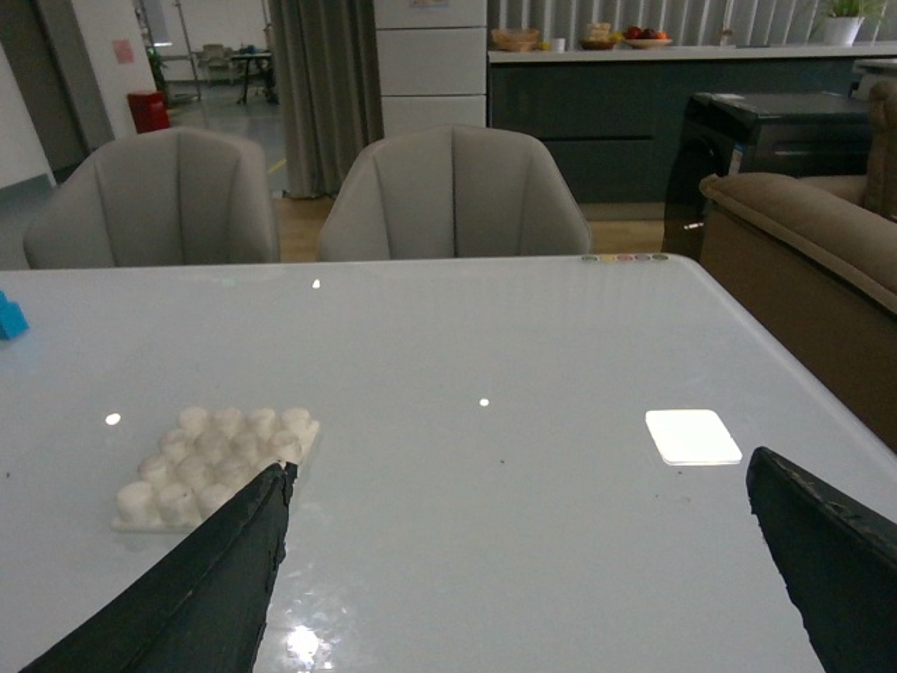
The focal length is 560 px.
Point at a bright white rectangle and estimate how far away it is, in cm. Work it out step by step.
Location: (690, 435)
Edge pixels: (653, 437), (732, 437)
Span in pixels = 732 − 653 = 79 px
True span ≈ 7.3 cm
Depth = focal length × true span ÷ span in pixels = 560 × 7.3 ÷ 79 = 51.7 cm
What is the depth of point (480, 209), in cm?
93.9
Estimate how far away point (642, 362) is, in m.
0.626
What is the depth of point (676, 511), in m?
0.437
